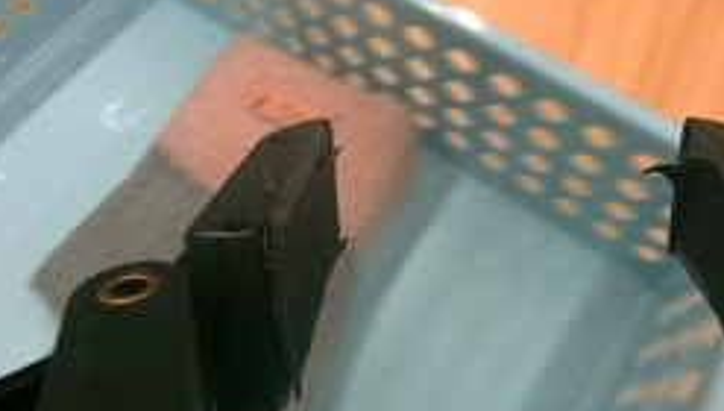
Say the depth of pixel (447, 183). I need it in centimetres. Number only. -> 24.0
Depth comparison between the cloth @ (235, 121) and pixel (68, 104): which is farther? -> pixel (68, 104)
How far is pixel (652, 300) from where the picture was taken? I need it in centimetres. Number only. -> 20.7
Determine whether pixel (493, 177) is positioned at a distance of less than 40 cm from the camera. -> Yep
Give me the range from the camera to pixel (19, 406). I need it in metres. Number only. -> 0.073
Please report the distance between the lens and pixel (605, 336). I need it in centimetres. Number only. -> 21.1
